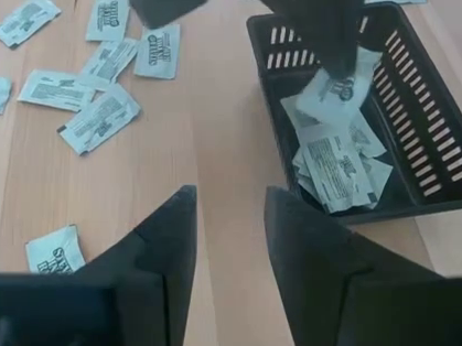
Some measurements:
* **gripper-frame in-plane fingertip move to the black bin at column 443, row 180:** Right: 14.6cm, down: 3.8cm
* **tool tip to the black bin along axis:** 10.8cm
